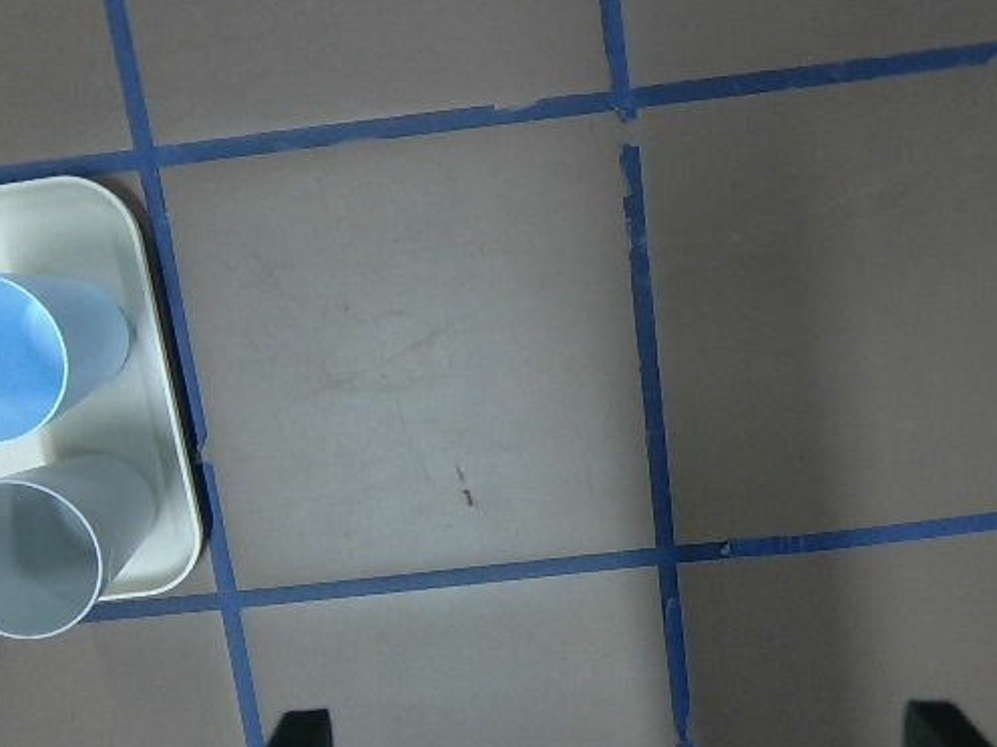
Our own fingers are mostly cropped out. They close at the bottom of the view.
In camera coordinates, the cup near [33, 543] has a depth of 478 mm.
In the left-right direction, the cup near [33, 543] is displaced from the claw by 275 mm left.
